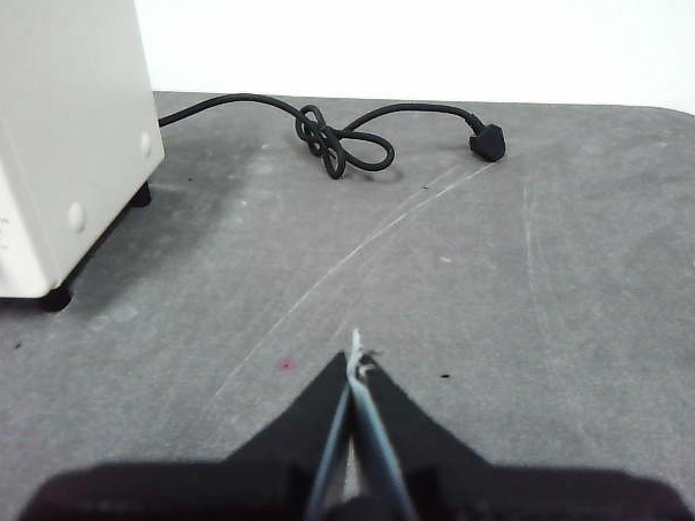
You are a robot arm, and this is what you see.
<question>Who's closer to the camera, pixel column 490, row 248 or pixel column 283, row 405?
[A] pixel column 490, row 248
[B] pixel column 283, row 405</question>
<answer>B</answer>
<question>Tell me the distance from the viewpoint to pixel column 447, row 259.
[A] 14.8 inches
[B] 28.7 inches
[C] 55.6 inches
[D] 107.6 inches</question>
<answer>A</answer>
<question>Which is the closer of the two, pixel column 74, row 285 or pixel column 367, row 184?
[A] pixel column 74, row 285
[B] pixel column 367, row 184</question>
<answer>A</answer>
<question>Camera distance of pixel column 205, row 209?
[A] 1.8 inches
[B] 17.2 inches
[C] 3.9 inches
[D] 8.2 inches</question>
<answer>B</answer>
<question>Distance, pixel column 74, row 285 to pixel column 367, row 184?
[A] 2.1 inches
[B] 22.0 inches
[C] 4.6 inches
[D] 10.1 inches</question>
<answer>D</answer>
